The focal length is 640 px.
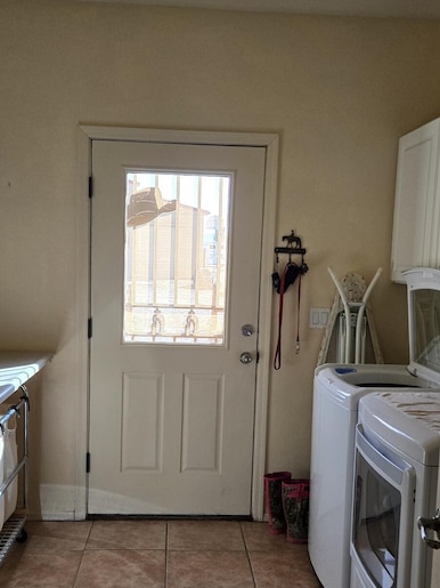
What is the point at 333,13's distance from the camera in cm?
334

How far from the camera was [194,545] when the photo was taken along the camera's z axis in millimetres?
3147

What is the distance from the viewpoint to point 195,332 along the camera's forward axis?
11.2 ft

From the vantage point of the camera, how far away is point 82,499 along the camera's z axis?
11.2 ft

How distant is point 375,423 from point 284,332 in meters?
1.31

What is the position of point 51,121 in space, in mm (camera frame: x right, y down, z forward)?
(-854, -869, 3294)

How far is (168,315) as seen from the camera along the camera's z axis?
3.40m

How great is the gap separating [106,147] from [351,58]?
4.39 feet

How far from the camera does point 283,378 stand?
136 inches

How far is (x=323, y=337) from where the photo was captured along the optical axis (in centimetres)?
345

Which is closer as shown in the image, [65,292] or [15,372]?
[15,372]

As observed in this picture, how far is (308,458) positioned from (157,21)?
2417 millimetres

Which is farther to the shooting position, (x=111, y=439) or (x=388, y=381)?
(x=111, y=439)

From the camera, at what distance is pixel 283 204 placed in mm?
3395

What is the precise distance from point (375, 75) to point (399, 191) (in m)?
0.61

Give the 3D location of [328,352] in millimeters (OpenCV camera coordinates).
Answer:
(579, 312, 3401)

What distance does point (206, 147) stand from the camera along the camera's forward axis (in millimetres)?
3340

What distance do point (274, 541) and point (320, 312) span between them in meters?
1.22

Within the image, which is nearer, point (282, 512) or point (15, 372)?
point (15, 372)

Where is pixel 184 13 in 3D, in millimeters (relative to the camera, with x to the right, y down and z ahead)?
(-182, -1405, 3314)

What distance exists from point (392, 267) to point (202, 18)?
5.27 ft
